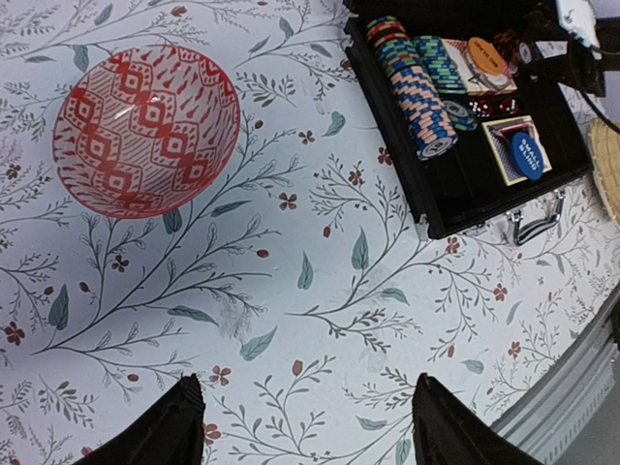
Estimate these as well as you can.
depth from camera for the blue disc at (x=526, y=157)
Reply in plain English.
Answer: It's about 0.262 m away.
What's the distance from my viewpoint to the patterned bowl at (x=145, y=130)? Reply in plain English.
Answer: Close to 0.212 m.
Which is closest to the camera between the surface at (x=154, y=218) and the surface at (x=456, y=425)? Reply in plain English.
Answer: The closer one is the surface at (x=456, y=425).
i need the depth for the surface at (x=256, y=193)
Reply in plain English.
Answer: The depth is 0.235 m.
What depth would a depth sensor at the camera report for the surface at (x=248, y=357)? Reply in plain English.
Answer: That's 0.213 m.
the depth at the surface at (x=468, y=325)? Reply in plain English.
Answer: I'd estimate 0.259 m.
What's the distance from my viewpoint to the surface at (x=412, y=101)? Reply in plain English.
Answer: Roughly 0.238 m.
